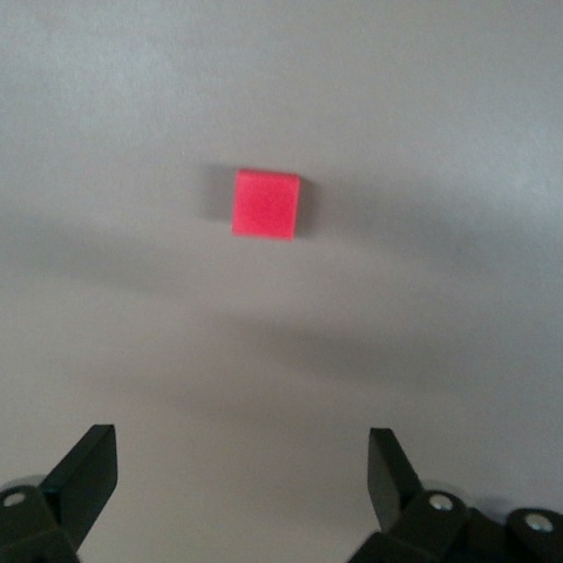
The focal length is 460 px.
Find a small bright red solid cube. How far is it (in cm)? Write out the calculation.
Location: (265, 199)
Opposite edges: (262, 236), (268, 172)
Size in pixels = √((268 - 262)² + (236 - 172)²) = 64 px
Real size ≈ 3.6 cm
Depth = focal length · real size / size in pixels = 460 · 3.6 / 64 = 25.9 cm
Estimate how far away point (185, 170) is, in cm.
27.5
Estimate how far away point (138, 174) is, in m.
0.276
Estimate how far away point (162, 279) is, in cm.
29.5
